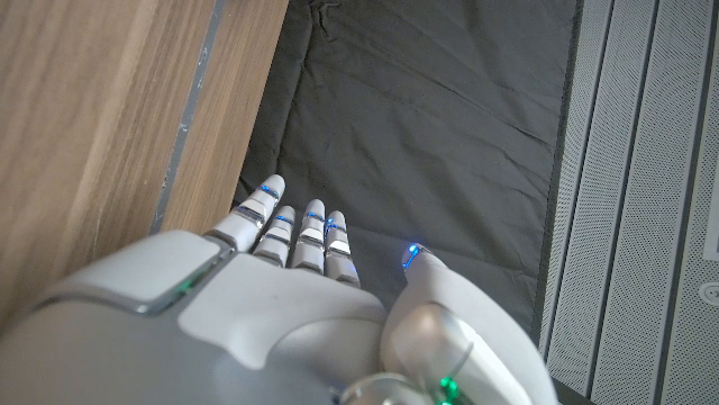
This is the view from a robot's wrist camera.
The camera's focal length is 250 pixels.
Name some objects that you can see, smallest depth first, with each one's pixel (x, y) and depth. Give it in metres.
- brown wooden cabinet: [118, 118], 0.141 m
- black fabric sheet: [431, 124], 0.606 m
- grey perforated metal panel: [580, 303], 1.165 m
- grey perforated metal panel: [595, 14], 1.300 m

